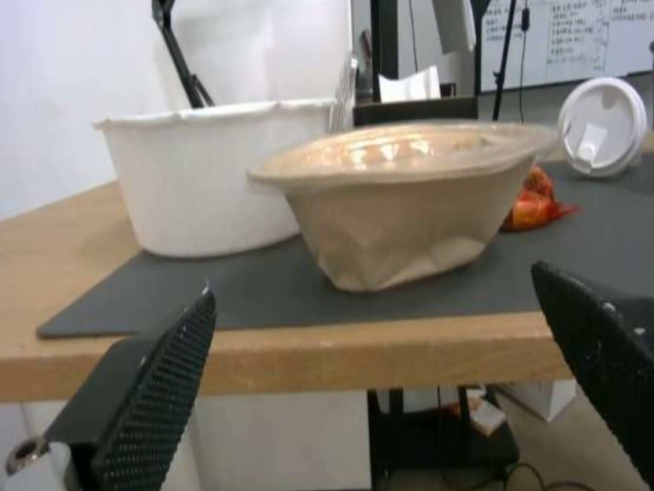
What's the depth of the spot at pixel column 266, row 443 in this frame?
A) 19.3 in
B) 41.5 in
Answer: B
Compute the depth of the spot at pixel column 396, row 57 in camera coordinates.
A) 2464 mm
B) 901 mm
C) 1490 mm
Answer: B
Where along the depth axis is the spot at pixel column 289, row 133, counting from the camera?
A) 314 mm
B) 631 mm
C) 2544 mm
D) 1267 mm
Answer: A
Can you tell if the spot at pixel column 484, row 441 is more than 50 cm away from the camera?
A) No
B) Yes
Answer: B
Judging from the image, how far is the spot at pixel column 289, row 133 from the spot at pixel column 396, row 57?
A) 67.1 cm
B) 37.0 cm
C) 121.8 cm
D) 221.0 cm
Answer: A
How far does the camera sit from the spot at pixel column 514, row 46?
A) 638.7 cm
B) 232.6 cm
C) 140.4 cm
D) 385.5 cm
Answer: B
